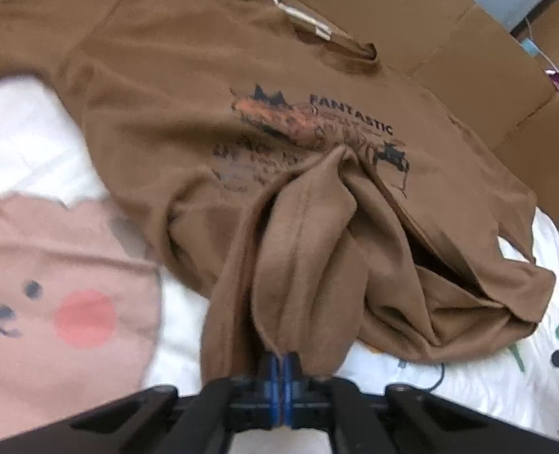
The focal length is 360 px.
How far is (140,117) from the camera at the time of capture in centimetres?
23.5

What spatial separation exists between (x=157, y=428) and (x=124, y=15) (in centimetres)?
37.9

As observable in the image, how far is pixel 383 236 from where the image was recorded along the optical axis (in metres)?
0.221

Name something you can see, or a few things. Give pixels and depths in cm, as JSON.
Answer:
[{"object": "brown T-shirt", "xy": [192, 96], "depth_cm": 29.0}]

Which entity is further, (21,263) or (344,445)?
(21,263)

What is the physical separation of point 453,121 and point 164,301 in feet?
1.878

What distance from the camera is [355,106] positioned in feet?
1.327

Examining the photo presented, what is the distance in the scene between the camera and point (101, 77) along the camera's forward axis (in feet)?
0.796

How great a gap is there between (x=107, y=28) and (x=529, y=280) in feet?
1.576

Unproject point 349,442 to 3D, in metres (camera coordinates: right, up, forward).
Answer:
(0.014, -0.042, 0.060)

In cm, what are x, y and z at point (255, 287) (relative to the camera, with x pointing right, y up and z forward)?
(-1.1, -2.7, 15.7)

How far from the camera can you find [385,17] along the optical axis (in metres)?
0.616

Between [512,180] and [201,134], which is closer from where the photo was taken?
[201,134]

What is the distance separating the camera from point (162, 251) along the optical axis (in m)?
0.202

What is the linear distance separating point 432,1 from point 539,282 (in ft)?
1.856

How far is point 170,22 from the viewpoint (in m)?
0.324

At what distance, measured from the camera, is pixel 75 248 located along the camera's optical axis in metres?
0.191

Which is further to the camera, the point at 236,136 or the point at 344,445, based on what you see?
the point at 236,136
